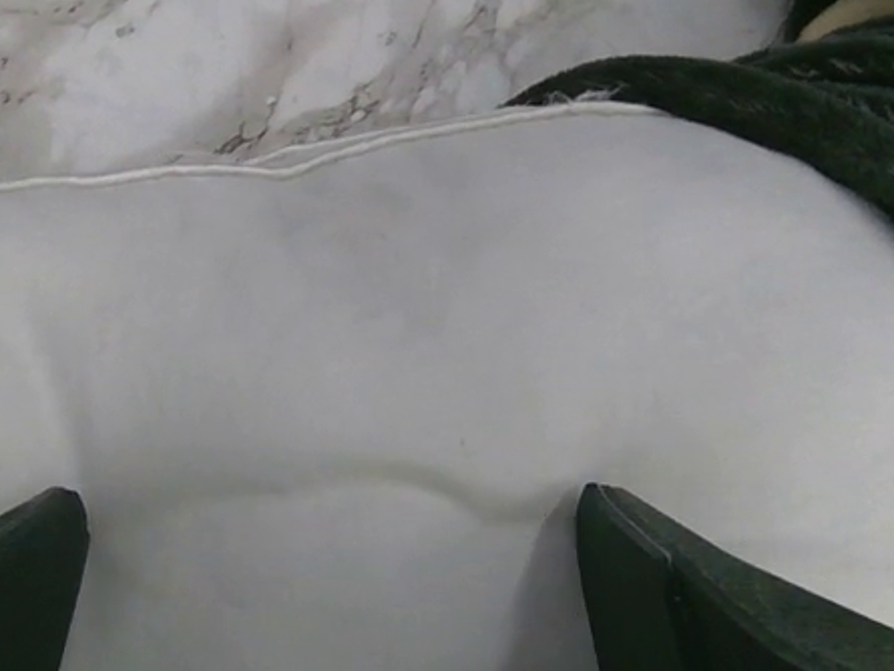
depth of the white cloth seen at (332, 529)
Use cm. Leave out the unit.
15.2
